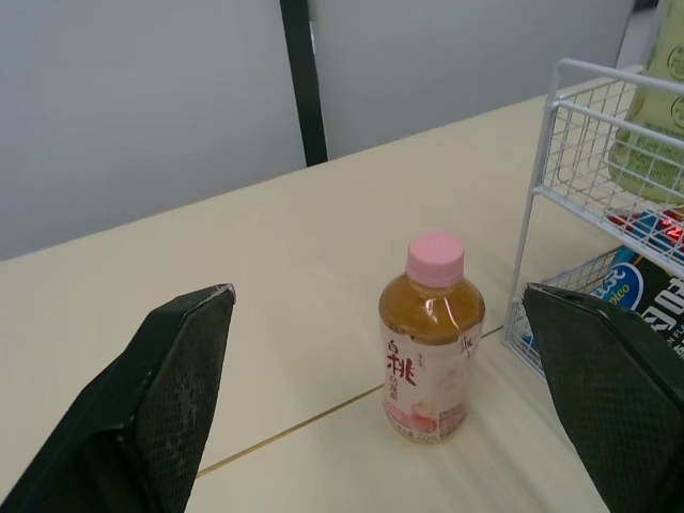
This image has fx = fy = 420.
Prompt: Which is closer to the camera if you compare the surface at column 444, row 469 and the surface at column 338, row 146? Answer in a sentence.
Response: Between the surface at column 444, row 469 and the surface at column 338, row 146, the lens is nearest to the surface at column 444, row 469.

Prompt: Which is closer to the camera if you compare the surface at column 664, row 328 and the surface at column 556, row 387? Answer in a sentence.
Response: Measured from the camera, the closer of the surface at column 664, row 328 and the surface at column 556, row 387 is the surface at column 556, row 387.

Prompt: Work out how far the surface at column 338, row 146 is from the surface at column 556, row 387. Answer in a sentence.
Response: The surface at column 338, row 146 and the surface at column 556, row 387 sit about 75.5 centimeters from each other.

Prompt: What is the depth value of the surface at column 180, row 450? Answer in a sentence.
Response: From where the picture was taken, the surface at column 180, row 450 is about 6.9 centimeters away.

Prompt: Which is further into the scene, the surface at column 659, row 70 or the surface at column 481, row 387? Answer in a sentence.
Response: Given the surface at column 659, row 70 and the surface at column 481, row 387, the farther one from the lens is the surface at column 481, row 387.

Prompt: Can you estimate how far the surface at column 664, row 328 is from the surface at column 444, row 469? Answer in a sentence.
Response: The 3D distance between the surface at column 444, row 469 and the surface at column 664, row 328 comes to 16.5 centimeters.

